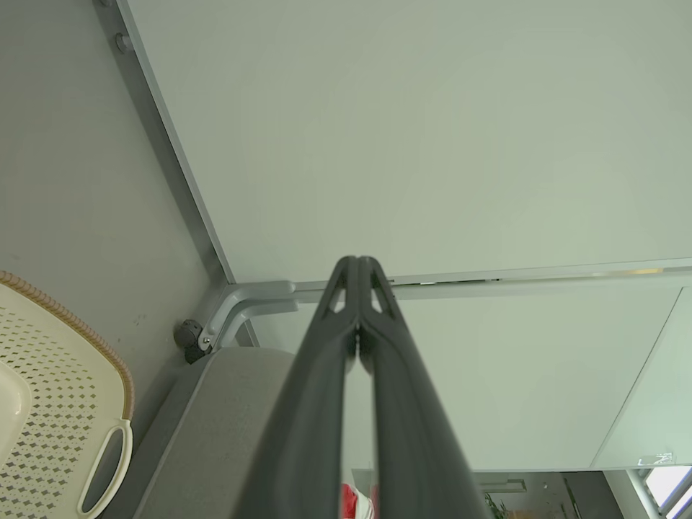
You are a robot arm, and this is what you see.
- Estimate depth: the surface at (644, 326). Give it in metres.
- 0.931 m
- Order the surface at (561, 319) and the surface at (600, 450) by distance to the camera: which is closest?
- the surface at (561, 319)
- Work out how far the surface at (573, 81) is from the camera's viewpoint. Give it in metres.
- 0.599 m
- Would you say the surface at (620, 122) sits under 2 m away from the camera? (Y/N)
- Y
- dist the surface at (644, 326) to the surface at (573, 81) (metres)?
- 0.720 m
